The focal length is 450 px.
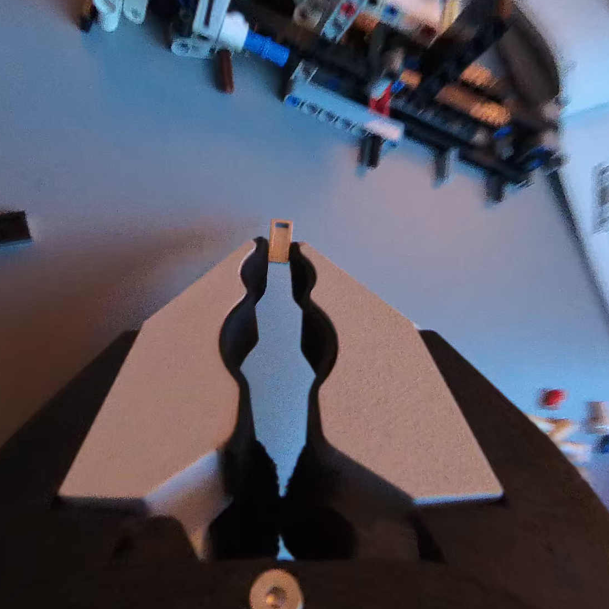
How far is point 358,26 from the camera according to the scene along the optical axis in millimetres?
171

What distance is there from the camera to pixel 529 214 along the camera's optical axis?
0.235 m

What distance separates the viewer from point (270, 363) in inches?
6.35

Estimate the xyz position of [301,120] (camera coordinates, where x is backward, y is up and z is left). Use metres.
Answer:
(-0.183, 0.076, 0.002)

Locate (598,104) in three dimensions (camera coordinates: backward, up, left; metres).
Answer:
(-0.249, 0.110, -0.159)

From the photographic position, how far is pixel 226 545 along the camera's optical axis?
13.7cm

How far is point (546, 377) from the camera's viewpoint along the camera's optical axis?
22.2 centimetres

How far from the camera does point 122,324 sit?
0.141 metres

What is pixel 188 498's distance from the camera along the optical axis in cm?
6.7

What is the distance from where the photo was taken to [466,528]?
6.2cm

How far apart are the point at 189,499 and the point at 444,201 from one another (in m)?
0.182

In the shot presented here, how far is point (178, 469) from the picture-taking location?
0.067 meters

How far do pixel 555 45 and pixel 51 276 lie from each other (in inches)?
9.84

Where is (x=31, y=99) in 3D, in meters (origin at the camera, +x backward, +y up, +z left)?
(-0.139, 0.067, 0.090)
